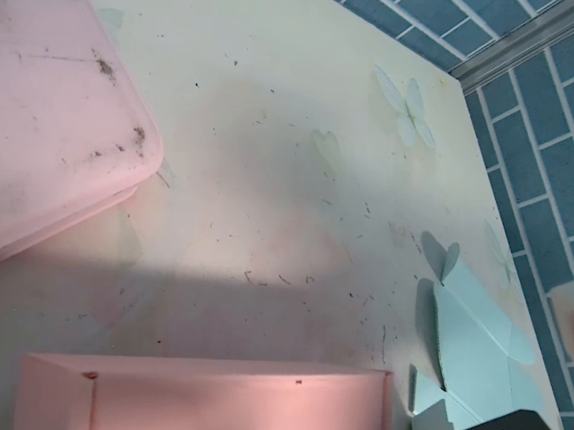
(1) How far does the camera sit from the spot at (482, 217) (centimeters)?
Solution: 58.9
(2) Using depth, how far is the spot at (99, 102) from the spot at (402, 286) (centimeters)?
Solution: 28.8
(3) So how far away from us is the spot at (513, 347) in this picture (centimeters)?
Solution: 51.7
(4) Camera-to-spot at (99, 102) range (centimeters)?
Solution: 15.9
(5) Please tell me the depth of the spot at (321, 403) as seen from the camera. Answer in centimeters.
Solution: 14.5
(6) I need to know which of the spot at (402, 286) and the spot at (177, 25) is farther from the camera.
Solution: spot at (402, 286)
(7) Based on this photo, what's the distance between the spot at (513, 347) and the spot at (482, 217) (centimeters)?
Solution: 15.5
